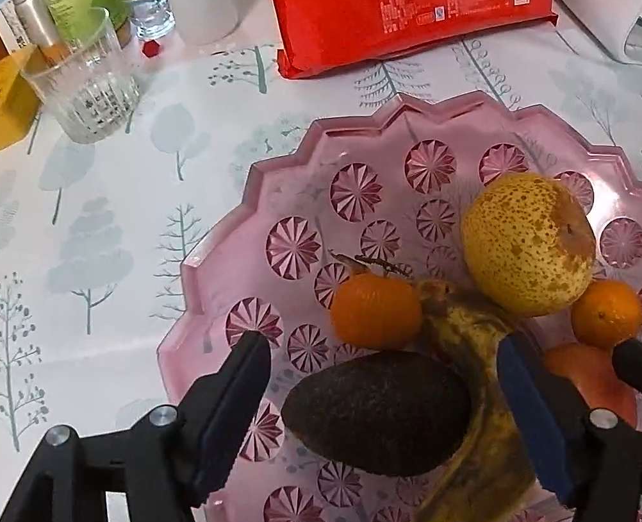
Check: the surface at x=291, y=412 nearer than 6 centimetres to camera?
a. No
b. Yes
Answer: a
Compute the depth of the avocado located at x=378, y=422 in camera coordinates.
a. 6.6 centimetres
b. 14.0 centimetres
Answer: b
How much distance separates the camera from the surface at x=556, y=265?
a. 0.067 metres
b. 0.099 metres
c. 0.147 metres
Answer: c
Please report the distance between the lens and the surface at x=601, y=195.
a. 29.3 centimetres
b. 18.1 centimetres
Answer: b
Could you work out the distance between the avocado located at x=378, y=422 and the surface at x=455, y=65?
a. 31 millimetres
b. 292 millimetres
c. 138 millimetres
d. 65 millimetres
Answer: b
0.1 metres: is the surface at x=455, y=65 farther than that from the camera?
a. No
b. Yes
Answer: b
